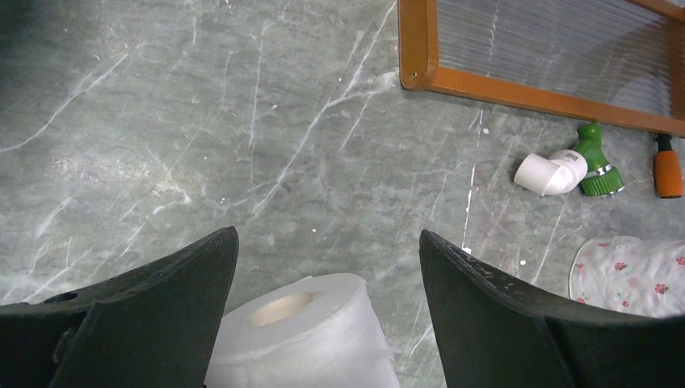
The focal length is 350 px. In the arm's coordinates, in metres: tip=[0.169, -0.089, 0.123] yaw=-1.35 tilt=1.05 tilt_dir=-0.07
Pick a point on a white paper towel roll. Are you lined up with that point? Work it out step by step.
White paper towel roll: pixel (300, 339)
Going straight down, the gripper lands at: (261, 233)
Offset right in the picture ≈ -0.004 m
Offset up in the picture ≈ -0.048 m
Picture right, in the arm's axes = (cos(yaw), sin(yaw)) = (cos(-1.35), sin(-1.35)) = (0.219, -0.976)
Picture up, in the arm's axes = (-sin(yaw), cos(yaw)) = (0.976, 0.219)
Move = offset right × picture right + offset up × picture up = -0.004 × (0.219, -0.976) + (-0.048) × (0.976, 0.219) = (-0.048, -0.007) m
New position = tip + move = (0.169, -0.089) + (-0.048, -0.007) = (0.121, -0.096) m
Distance to move = √((-0.048)² + (-0.007)²) = 0.049 m
Lined up (within 0.02 m)? 0.049 ≥ 0.02, so no
